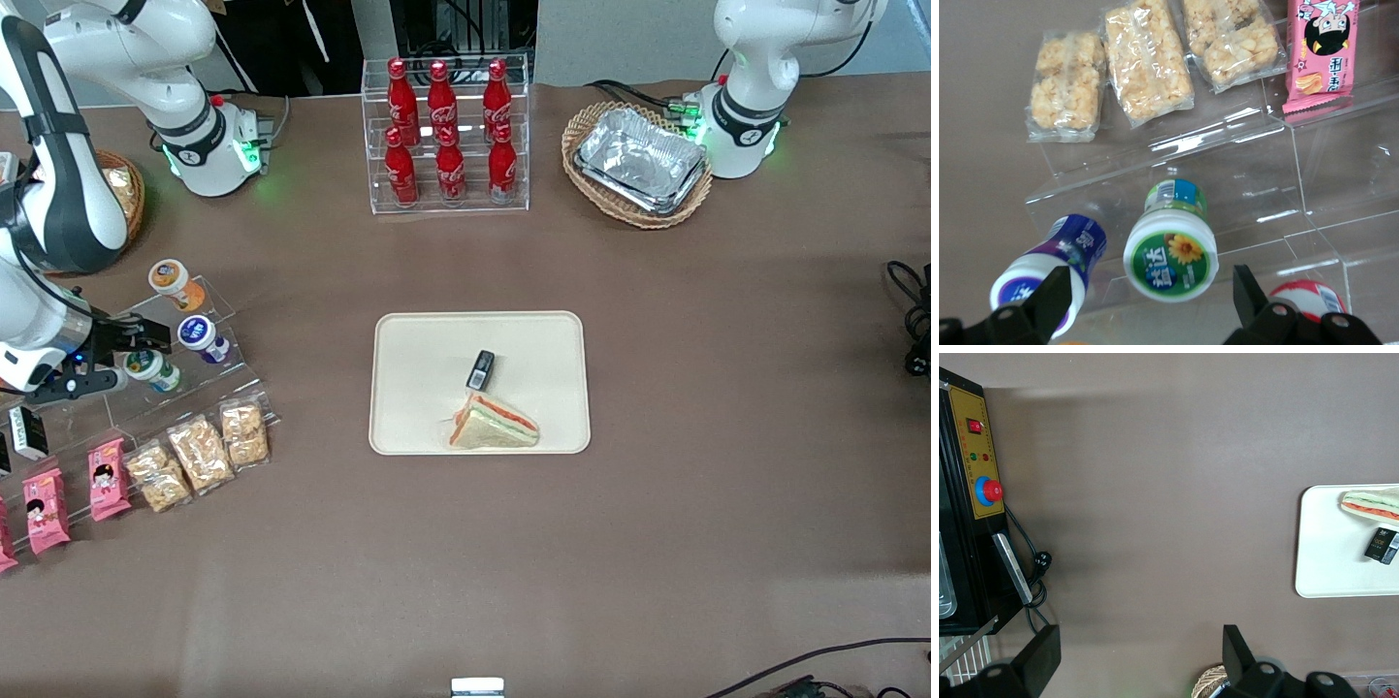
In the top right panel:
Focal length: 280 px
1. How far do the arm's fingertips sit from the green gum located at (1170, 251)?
1.3 centimeters
